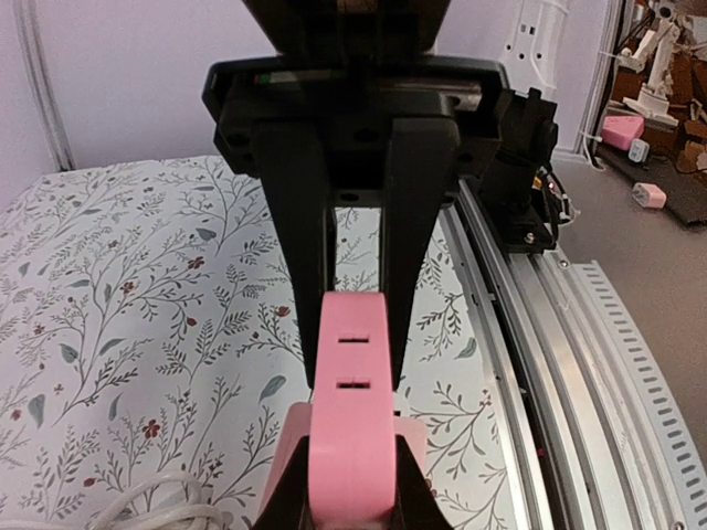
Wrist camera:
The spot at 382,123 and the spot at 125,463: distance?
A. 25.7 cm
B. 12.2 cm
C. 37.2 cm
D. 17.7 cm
A
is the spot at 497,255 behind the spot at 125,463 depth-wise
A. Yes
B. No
A
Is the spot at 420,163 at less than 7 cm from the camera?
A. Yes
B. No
B
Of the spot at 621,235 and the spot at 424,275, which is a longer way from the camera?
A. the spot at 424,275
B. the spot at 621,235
B
